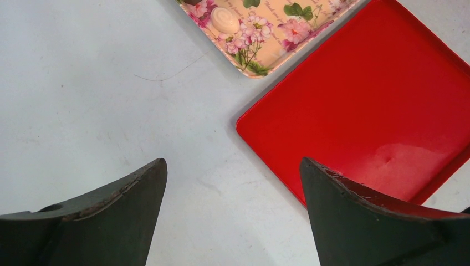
If the red lid were nudged toward the picture's centre line, which way would it travel, right or left?
A) right
B) left
-> B)
The red lid gets reached by a sideways scan starting at the image centre if the scan goes which way, right or left?
A) right
B) left
-> A)
